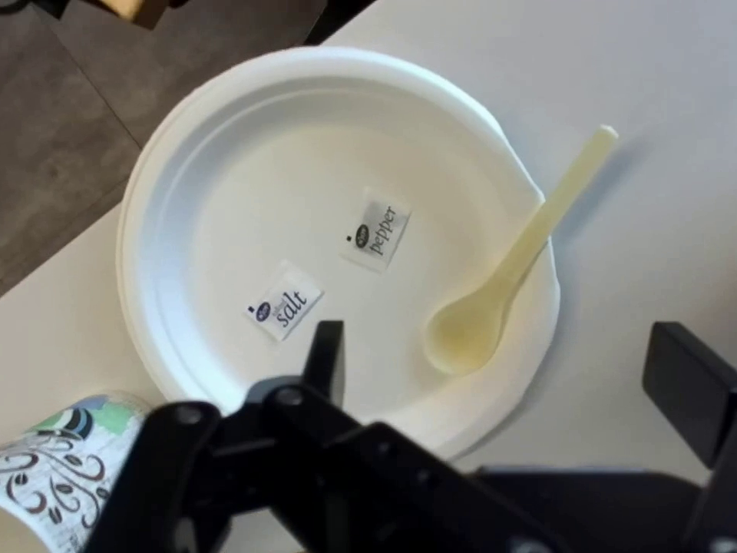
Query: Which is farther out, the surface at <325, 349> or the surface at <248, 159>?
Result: the surface at <248, 159>
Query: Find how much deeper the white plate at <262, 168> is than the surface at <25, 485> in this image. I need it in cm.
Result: 4.9 cm
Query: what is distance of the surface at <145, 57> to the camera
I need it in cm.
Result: 116.0 cm
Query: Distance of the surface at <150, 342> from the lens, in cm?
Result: 30.2 cm
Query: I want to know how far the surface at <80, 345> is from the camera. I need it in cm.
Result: 33.0 cm
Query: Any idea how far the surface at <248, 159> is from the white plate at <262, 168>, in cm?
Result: 0.9 cm
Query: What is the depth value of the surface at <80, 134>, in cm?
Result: 121.1 cm
